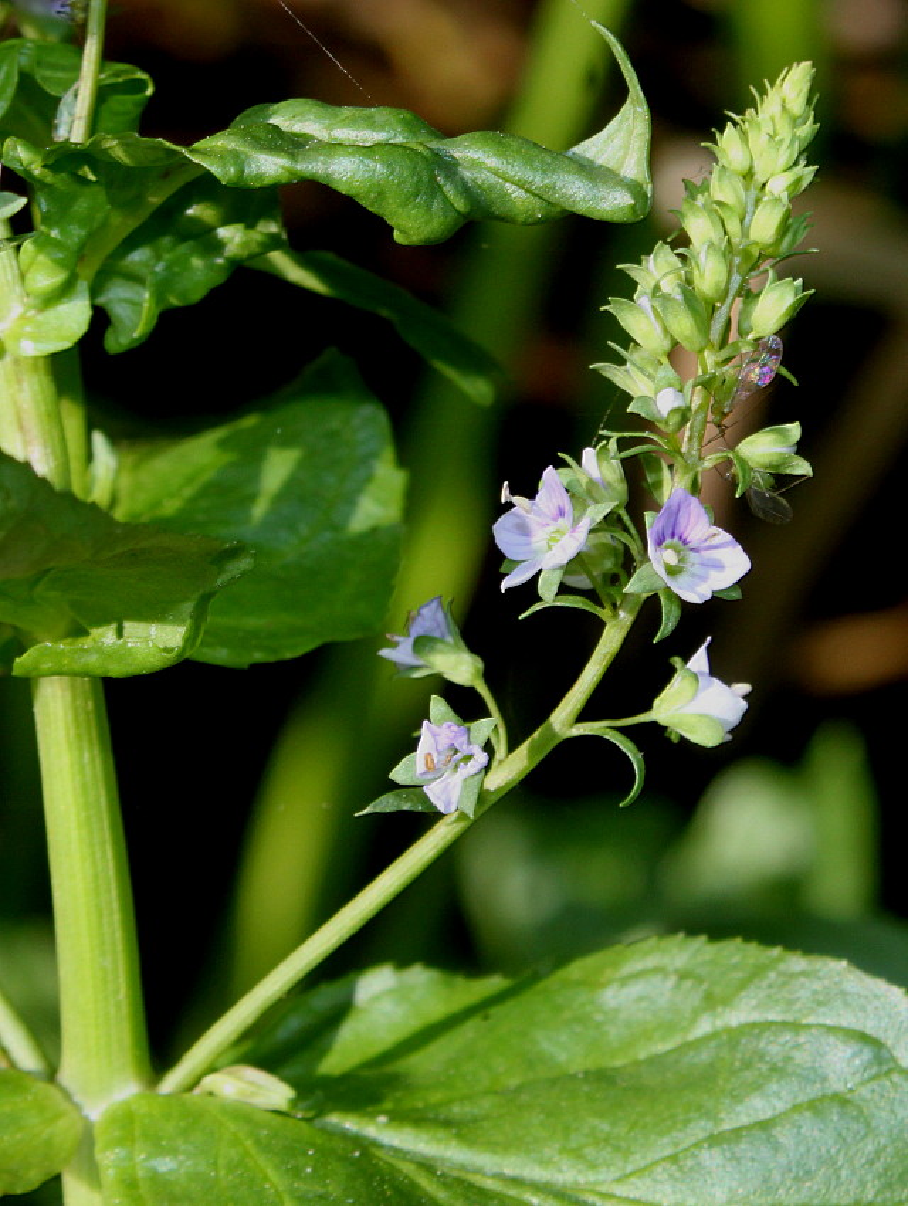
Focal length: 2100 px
The distance from the green stem at (402, 869) to the broad green leaf at (437, 166) is 3 cm.
The distance from the sunlit leaf at (285, 515) to the small flower stalk at (668, 456) is 3 cm.
The camera is separated from the fly on bud at (752, 376) by 9 cm.
The sunlit leaf at (285, 515) appears at a camera distance of 12 cm.
